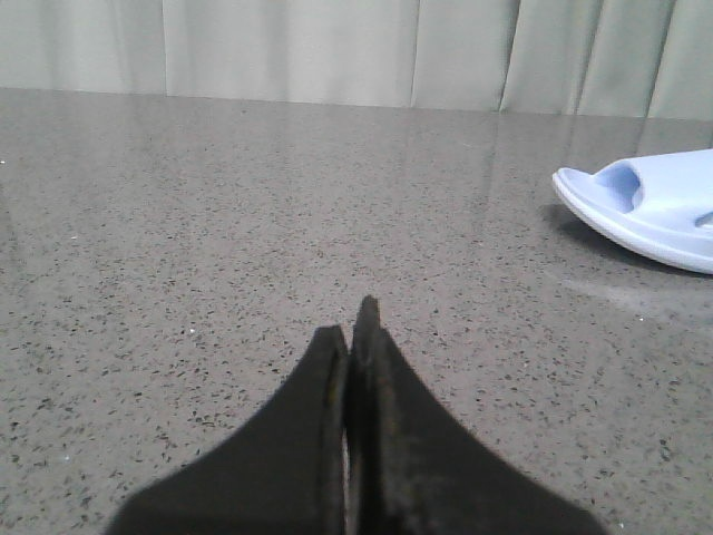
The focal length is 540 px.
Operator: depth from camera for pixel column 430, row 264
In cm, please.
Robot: roughly 32.5 centimetres
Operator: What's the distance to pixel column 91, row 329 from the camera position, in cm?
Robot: roughly 25.6 centimetres
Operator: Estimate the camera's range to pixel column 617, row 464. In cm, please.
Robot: roughly 19.6 centimetres
